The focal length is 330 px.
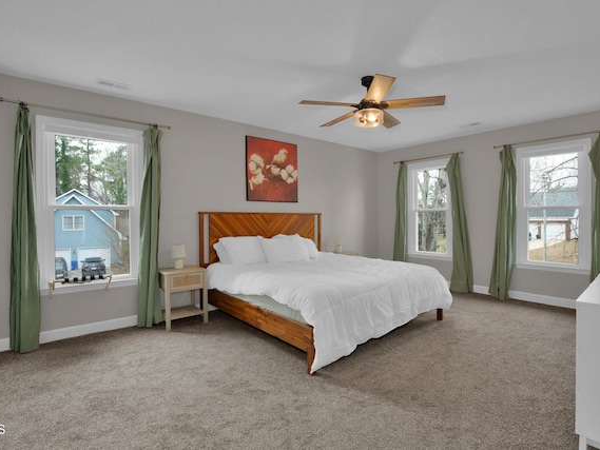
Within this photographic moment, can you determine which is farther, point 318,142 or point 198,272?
point 318,142

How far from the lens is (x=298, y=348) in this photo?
9.15ft

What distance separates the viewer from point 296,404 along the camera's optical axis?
2163mm

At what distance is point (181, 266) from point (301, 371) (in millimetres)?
2027

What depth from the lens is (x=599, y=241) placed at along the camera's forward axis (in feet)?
12.8

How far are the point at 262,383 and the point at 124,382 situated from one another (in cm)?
103

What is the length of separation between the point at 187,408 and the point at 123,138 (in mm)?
2981

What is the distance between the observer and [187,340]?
3.31 meters

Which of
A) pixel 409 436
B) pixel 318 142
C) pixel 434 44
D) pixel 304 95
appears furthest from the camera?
pixel 318 142

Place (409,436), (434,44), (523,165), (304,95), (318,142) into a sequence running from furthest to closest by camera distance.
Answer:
1. (318,142)
2. (523,165)
3. (304,95)
4. (434,44)
5. (409,436)

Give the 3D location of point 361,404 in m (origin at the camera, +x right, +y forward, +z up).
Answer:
(0.40, 2.15, -1.18)

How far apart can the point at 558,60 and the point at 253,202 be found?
12.2ft

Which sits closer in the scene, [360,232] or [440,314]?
[440,314]

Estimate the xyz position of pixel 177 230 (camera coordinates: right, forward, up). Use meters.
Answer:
(-1.51, 4.10, -0.07)

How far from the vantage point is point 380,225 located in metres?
6.70

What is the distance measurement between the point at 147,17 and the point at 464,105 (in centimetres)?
342

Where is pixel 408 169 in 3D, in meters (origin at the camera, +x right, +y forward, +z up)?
(2.04, 6.10, 1.05)

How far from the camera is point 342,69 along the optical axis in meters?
2.93

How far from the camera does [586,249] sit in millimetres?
4193

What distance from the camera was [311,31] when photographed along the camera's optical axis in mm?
2360

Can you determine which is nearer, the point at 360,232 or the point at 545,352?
the point at 545,352

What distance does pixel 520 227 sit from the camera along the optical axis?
479cm

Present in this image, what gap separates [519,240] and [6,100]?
6.35 metres
